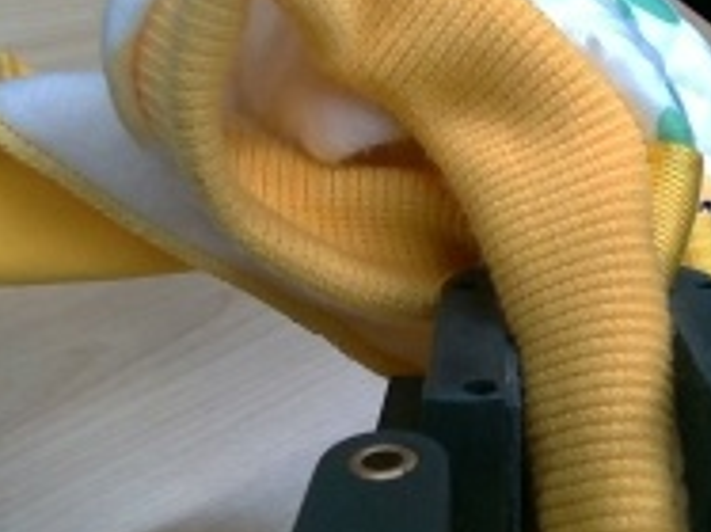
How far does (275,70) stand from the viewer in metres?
0.09

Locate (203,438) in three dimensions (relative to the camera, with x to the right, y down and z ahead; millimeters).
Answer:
(-45, 53, 261)

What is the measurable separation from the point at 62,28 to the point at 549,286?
346 millimetres

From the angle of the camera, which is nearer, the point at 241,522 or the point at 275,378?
the point at 241,522

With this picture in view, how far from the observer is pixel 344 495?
66 mm

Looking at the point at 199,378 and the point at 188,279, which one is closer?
the point at 199,378

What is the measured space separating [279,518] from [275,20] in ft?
0.61

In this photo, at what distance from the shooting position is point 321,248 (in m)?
0.10

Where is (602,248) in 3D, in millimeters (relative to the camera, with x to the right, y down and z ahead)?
(25, -2, 81)

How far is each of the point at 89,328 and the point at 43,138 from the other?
7.01 inches

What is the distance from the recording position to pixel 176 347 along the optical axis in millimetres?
282

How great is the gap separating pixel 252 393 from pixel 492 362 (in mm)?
202

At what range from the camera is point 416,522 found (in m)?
0.06

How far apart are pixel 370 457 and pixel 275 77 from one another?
0.148ft

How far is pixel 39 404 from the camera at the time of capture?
26.2 cm

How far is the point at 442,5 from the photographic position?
8.4 centimetres

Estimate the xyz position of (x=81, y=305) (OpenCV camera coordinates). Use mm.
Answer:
(-88, 13, 289)

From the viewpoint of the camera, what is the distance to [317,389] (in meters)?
0.28

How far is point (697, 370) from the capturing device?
73mm

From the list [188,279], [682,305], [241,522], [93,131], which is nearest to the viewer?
[682,305]

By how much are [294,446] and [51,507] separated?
0.07 metres

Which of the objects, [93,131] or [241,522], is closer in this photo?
[93,131]

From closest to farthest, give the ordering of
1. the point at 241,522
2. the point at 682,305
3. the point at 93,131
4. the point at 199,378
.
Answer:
the point at 682,305 < the point at 93,131 < the point at 241,522 < the point at 199,378
